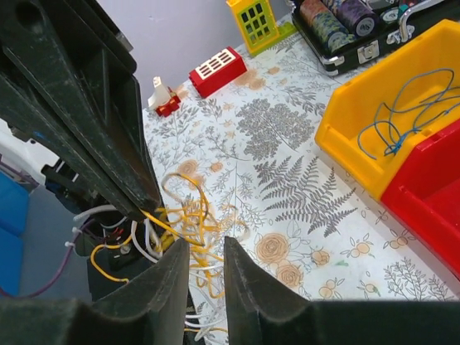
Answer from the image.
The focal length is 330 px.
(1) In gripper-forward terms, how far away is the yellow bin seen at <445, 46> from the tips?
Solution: 11.0 inches or so.
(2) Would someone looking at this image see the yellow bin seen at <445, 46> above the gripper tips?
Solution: Yes.
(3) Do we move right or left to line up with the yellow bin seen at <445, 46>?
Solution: Right, I think.
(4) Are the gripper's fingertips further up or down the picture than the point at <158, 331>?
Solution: In the picture, the gripper's fingertips appear further up.
